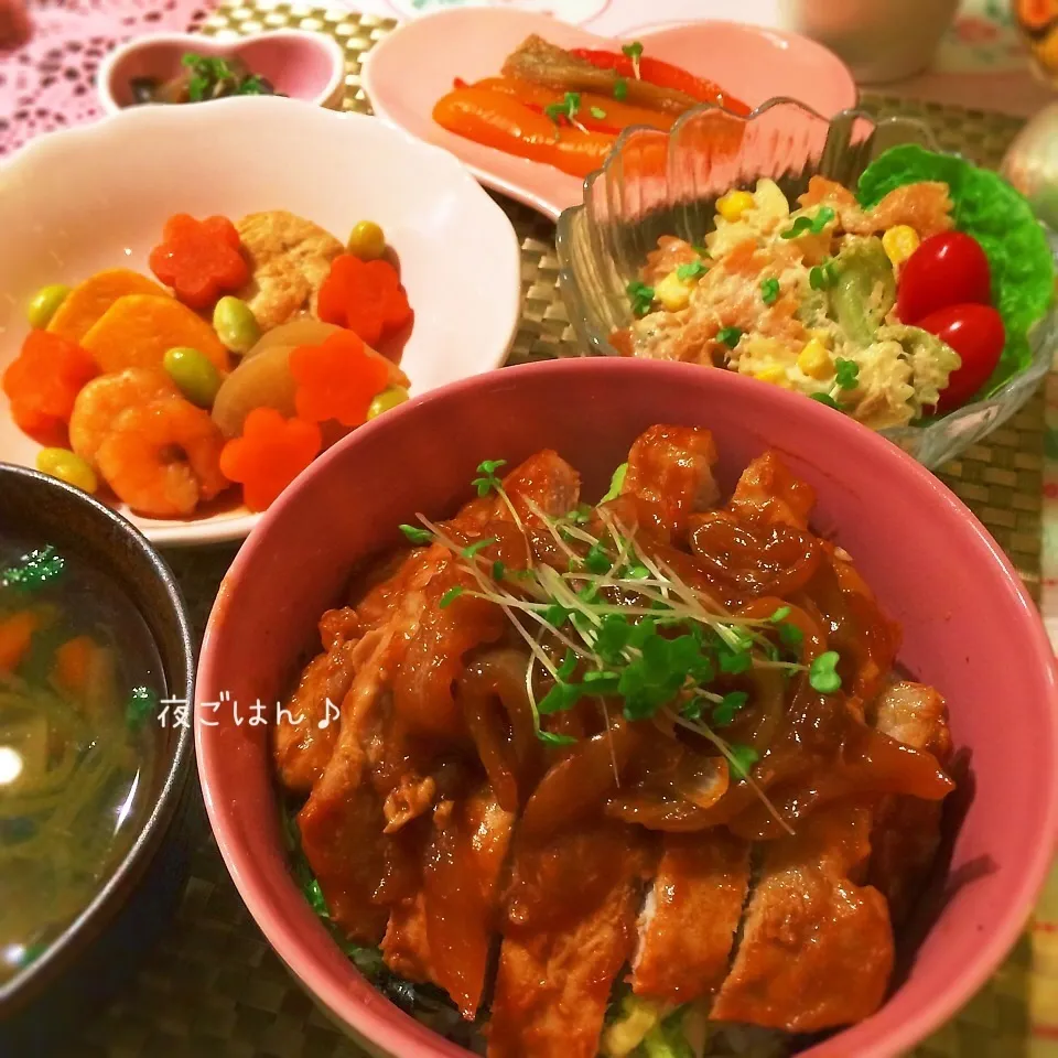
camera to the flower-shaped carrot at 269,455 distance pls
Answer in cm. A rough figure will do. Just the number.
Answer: 35
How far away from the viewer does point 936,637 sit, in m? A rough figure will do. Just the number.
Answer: 0.28
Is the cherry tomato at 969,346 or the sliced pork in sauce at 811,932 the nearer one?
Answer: sliced pork in sauce
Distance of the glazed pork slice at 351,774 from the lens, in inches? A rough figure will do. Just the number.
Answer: 10
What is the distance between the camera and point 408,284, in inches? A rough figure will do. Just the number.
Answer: 16
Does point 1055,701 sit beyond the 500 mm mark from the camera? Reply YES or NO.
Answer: NO
